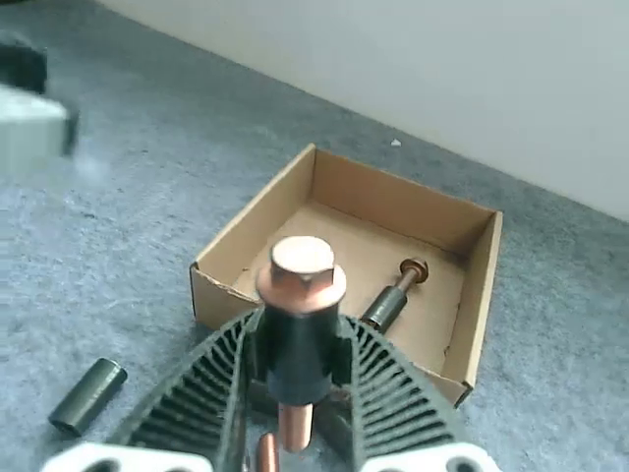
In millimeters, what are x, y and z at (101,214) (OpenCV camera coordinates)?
(-163, -15, 322)

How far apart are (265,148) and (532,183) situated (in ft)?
0.868

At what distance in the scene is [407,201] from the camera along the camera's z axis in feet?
1.095

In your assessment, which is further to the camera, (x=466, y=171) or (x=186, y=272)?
(x=466, y=171)

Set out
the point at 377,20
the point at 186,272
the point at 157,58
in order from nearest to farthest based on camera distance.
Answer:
the point at 186,272 < the point at 377,20 < the point at 157,58

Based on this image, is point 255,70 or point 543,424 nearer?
point 543,424

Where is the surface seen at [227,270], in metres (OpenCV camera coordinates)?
(-0.060, 0.021, 0.270)

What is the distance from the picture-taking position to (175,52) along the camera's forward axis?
1.811 ft

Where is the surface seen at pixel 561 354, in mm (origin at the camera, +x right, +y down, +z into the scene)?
(153, 77, 290)

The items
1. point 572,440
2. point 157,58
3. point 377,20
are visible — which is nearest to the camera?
point 572,440

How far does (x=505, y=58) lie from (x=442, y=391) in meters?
0.312

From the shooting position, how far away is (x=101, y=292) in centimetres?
27.1

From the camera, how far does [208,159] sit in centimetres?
39.4

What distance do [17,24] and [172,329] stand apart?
1.713 ft

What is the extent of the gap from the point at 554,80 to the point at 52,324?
0.418m

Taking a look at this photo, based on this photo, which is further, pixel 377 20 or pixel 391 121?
pixel 391 121

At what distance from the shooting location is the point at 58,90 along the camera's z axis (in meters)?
0.441

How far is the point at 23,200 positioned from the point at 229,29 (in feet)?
1.068

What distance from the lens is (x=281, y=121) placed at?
46.4cm

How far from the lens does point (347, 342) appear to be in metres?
0.106

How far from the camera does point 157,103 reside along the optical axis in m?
0.453

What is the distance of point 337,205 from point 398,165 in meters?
0.102

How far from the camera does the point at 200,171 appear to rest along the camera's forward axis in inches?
14.92
